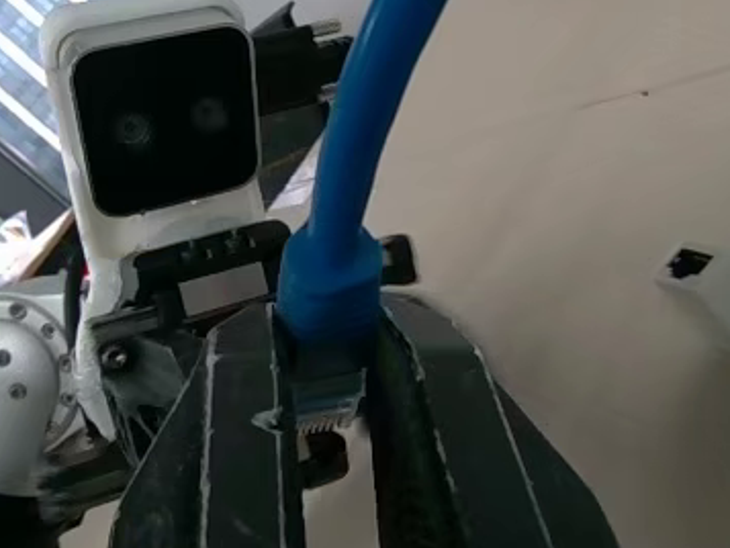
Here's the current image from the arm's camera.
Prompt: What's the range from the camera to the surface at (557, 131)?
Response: 41.5 cm.

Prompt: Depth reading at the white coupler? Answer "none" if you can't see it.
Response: 24.3 cm.

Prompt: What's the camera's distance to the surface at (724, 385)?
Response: 24.9 cm.

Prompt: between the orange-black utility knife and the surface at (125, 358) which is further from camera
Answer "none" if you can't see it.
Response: none

